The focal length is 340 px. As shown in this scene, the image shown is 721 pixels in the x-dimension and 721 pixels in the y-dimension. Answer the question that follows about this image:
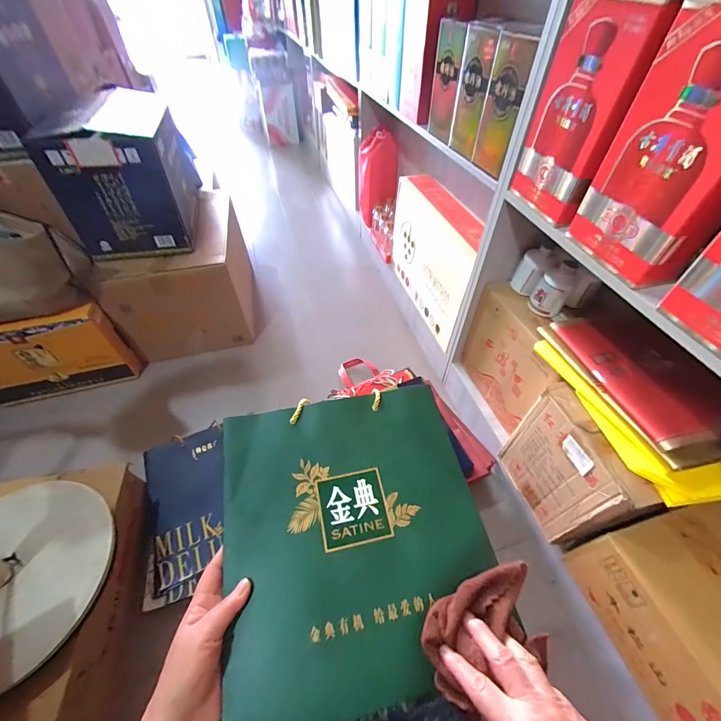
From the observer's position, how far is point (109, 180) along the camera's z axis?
0.79 m

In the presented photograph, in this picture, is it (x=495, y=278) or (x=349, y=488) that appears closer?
(x=349, y=488)

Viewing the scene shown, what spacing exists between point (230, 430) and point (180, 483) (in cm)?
50.8

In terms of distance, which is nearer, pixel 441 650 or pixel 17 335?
pixel 441 650

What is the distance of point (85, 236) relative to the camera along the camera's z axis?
856 mm

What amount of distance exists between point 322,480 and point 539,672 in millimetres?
276

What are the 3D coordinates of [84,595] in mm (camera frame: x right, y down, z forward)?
(-449, 383, 550)

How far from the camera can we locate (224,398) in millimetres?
1080

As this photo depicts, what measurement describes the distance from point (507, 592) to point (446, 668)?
100 millimetres

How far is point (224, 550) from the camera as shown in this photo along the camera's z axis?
37.5cm

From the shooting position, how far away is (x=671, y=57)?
1.182 ft

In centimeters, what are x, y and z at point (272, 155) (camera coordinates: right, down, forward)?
(-61.3, -142.7, 235.6)

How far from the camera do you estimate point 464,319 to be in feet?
2.99

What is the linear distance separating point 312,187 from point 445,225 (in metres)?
1.44

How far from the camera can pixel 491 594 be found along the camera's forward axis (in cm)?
36.1

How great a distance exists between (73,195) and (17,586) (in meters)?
0.81

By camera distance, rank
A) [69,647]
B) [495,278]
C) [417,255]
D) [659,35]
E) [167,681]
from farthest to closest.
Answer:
[417,255]
[495,278]
[69,647]
[659,35]
[167,681]

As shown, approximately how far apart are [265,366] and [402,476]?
77.2cm

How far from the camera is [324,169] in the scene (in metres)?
2.10

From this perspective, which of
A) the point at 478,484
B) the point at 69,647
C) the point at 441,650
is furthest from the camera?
the point at 478,484

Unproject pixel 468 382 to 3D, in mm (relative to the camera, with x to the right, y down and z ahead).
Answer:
(312, 63, 973)

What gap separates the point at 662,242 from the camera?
40.4 centimetres

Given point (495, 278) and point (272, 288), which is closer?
point (495, 278)
